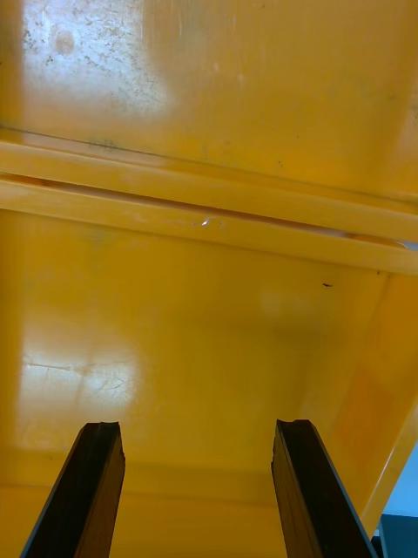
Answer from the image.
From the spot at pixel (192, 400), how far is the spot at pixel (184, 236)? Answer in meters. Around 0.173 meters
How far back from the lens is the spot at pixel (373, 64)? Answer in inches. Around 8.5 inches
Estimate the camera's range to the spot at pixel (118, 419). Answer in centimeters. Around 29.8 centimeters
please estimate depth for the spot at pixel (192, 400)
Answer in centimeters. Around 29.5 centimeters
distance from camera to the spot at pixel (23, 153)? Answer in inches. Around 6.5 inches
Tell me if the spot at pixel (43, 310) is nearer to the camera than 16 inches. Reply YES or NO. YES
